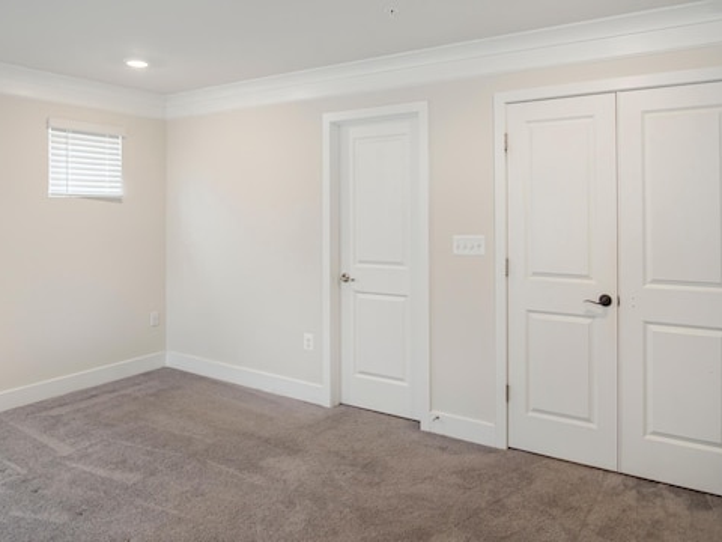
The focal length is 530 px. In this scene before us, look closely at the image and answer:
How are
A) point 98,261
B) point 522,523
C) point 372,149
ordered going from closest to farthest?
point 522,523
point 372,149
point 98,261

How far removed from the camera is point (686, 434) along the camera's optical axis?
264 cm

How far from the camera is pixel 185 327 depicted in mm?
4802

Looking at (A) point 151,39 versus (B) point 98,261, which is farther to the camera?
(B) point 98,261

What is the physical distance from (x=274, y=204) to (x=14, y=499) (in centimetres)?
245

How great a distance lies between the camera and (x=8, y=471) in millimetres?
2884

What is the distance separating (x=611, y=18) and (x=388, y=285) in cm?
205

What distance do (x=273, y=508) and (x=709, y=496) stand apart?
215 centimetres

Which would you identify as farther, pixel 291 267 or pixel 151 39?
pixel 291 267

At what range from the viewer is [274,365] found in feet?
13.8

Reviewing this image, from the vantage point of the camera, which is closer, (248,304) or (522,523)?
(522,523)

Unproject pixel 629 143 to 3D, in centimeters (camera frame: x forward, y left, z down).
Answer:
(271, -141, -66)

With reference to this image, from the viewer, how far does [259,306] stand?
168 inches

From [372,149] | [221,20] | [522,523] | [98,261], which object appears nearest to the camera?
[522,523]

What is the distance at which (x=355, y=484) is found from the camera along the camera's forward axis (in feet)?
8.96

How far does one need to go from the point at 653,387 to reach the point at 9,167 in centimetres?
437

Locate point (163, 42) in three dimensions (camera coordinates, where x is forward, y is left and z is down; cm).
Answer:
(320, 119, -137)

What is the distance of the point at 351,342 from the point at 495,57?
2147mm

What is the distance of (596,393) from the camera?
287cm

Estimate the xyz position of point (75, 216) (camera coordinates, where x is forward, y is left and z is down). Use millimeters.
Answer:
(4212, 2242, -432)

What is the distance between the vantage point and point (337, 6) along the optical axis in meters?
2.61

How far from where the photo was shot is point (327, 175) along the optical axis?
12.5 ft

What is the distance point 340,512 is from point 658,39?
2.81m
